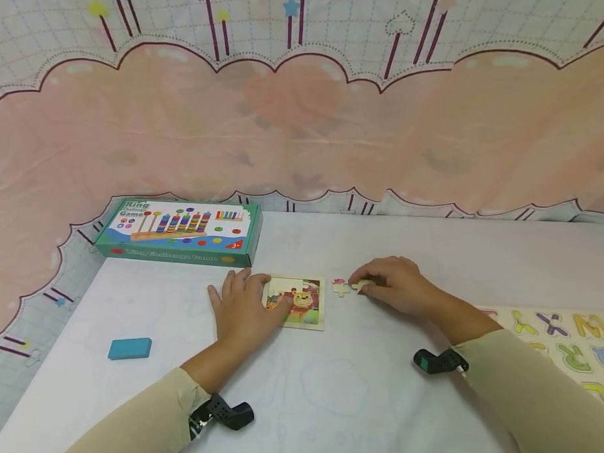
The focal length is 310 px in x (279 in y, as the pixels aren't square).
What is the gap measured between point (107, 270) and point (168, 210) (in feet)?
0.585

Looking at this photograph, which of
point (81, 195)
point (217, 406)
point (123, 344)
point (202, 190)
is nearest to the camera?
point (217, 406)

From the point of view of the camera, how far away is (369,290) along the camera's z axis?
552 millimetres

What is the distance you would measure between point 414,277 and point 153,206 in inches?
20.64

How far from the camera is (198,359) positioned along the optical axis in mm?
416

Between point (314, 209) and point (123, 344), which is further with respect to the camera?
point (314, 209)

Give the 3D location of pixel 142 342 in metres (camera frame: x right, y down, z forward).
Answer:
(-0.251, 0.202, 0.473)

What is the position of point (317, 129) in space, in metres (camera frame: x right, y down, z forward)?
(0.025, -0.175, 0.520)

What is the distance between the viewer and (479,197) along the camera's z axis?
65.1 cm

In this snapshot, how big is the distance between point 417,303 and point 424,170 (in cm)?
27.3

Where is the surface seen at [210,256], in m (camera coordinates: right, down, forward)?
(-0.173, 0.063, 0.578)

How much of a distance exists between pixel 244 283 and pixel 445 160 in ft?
1.380

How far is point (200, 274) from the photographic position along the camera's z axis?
1.921 ft

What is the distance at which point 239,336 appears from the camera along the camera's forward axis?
44.3 centimetres

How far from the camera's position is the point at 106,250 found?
58.7 centimetres

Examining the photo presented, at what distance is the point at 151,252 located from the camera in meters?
0.581

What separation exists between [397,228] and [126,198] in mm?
589

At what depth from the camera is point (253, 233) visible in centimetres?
61.4

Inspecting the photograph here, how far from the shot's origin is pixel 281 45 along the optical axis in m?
0.416

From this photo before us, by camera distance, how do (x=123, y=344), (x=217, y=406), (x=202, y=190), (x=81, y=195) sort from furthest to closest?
(x=202, y=190)
(x=81, y=195)
(x=123, y=344)
(x=217, y=406)

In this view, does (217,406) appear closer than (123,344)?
Yes

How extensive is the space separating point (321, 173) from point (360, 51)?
0.775 feet

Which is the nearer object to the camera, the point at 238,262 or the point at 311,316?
the point at 311,316
